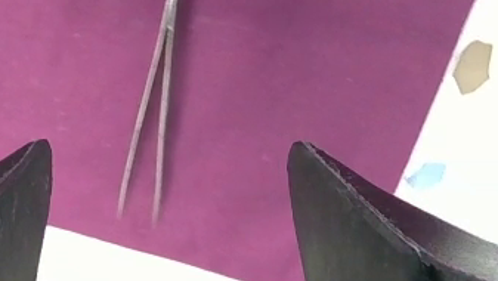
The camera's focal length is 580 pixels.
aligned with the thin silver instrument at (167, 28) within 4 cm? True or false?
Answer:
True.
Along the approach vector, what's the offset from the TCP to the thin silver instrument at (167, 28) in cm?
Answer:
6.6
